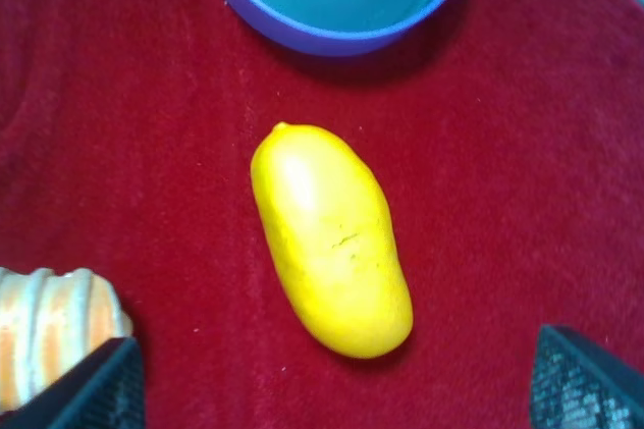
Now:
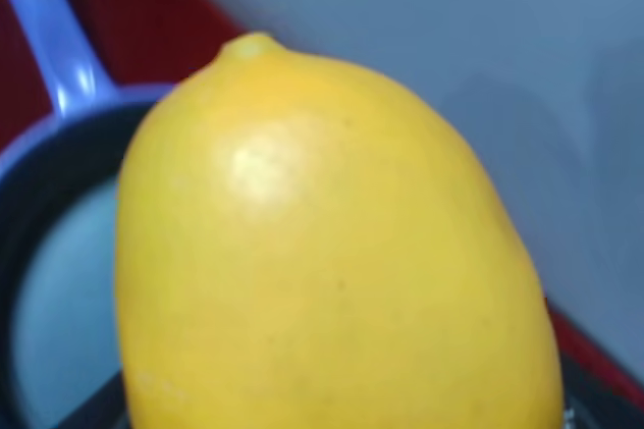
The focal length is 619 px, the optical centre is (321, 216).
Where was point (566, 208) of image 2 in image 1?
out of view
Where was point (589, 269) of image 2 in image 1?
out of view
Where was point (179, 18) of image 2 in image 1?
out of view
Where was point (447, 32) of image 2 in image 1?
out of view
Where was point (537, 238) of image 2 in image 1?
out of view
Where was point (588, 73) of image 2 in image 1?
out of view
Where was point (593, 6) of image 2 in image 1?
out of view
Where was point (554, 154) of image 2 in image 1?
out of view
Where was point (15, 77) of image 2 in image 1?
out of view
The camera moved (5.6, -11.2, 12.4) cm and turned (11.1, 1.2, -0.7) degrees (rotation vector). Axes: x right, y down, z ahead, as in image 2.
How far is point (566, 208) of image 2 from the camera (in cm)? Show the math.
In image 1: out of view, so can't triangulate
Estimated depth ≈ 25.6 cm
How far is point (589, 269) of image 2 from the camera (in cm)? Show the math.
In image 1: out of view, so can't triangulate
Estimated depth ≈ 26.2 cm
